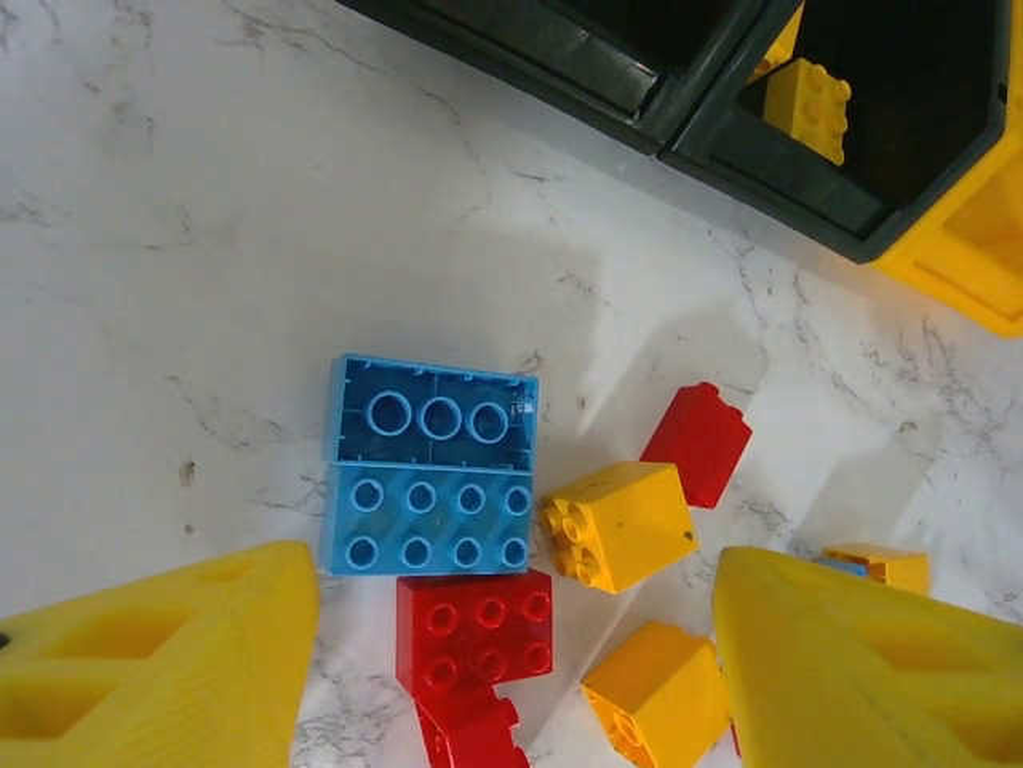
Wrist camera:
Does the red lego at pixel (477, 632) measure more than 7 cm in width?
=> no
how far and which way, in camera directions (left/right, up/down, forward/back), is the red lego at pixel (477, 632) from the yellow lego at pixel (656, 692)? Measure in centimeters.
=> left 5.9 cm, then up 2.6 cm, then back 1.6 cm
